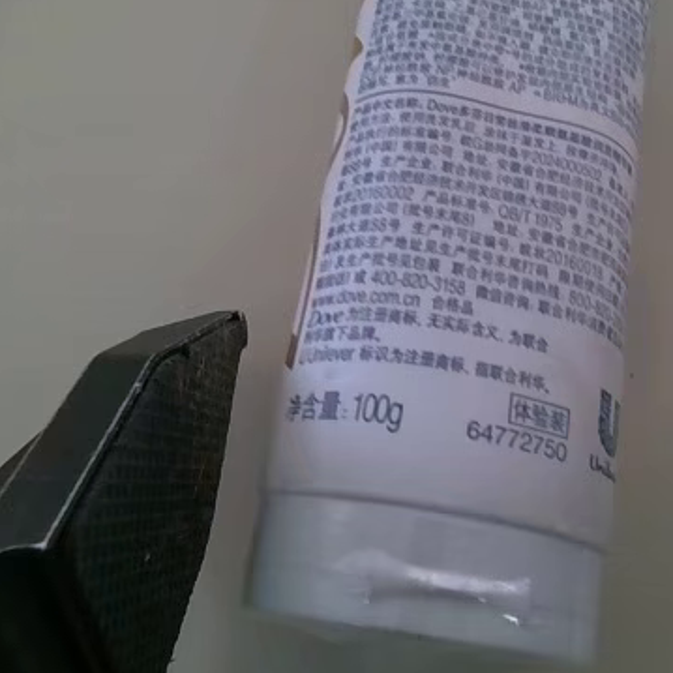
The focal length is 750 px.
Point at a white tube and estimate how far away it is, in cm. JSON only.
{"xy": [443, 462], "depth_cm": 8.3}
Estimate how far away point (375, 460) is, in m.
0.08
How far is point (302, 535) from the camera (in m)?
0.08
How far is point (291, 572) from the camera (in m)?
0.08
